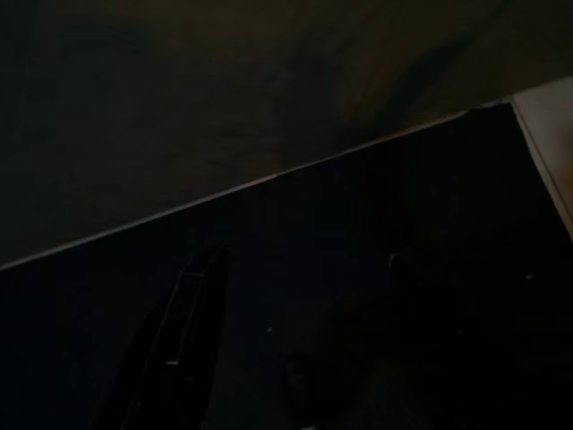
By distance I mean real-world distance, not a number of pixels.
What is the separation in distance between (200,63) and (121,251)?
0.499 metres

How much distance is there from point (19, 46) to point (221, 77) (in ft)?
0.464

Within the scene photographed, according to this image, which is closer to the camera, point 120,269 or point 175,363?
point 175,363

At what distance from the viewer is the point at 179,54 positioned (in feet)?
0.862

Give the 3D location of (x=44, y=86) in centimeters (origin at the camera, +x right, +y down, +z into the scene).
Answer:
(-17.0, -8.8, 24.9)

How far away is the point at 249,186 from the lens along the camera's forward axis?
0.699m

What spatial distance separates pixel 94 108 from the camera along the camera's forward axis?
291 mm

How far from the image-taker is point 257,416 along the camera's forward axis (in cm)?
63.8

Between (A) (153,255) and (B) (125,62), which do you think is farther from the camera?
(A) (153,255)

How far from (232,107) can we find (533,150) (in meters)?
0.661

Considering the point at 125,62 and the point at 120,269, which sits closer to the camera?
the point at 125,62

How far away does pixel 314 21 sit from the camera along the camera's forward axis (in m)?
0.279

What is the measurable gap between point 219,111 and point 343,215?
38.5 cm

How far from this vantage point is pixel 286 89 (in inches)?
14.35

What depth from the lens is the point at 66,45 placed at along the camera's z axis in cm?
22.1

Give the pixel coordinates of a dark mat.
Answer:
[357, 224]

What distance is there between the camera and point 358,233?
68.7 cm

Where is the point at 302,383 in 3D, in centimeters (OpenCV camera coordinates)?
(2.2, 30.6, 64.4)
